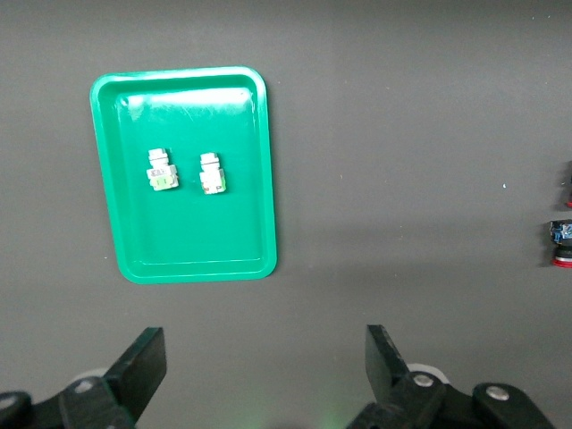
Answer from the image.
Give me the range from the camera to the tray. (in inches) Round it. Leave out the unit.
23

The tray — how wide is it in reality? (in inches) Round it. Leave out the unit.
10

